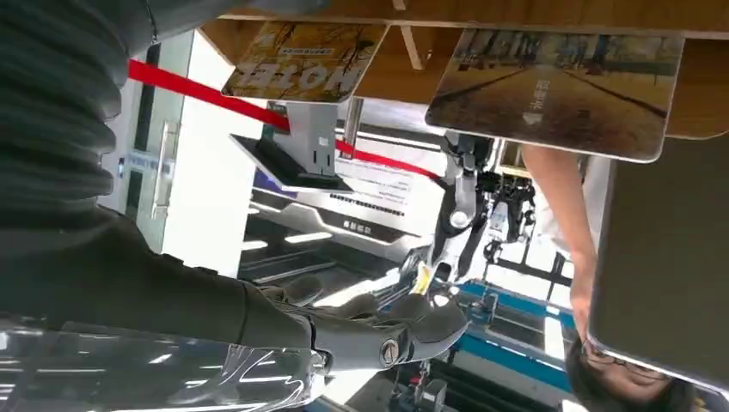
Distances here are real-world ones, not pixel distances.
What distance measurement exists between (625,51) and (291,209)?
29.892 feet

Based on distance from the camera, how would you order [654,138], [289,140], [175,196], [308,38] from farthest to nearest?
[175,196], [289,140], [308,38], [654,138]

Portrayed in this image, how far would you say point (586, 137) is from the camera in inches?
3.32

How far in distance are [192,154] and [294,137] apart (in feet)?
7.20

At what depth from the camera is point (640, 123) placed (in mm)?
82

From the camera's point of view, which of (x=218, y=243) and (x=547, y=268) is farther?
(x=547, y=268)

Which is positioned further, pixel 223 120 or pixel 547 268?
pixel 547 268

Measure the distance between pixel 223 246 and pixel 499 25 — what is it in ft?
13.09

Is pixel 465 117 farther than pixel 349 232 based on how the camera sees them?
No

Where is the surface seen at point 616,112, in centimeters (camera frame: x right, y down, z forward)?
(5.8, -2.2, 8.5)

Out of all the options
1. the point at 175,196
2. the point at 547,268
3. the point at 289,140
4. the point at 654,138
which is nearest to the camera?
the point at 654,138

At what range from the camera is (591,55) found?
3.67 inches

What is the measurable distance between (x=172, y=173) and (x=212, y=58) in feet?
3.43

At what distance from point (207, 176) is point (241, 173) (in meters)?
0.42

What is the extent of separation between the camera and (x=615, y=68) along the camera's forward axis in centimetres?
9.0

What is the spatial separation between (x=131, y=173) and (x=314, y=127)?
2.83 meters

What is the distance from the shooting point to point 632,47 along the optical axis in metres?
0.09

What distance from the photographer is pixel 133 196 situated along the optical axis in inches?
133.24

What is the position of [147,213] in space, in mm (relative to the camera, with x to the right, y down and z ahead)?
(-1902, 37, 3240)

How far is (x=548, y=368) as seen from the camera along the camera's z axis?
3.91 m

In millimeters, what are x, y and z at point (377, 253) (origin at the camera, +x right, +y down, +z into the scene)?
(287, 982, 8223)

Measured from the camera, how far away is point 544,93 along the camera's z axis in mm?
92

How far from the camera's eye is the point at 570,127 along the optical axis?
86mm
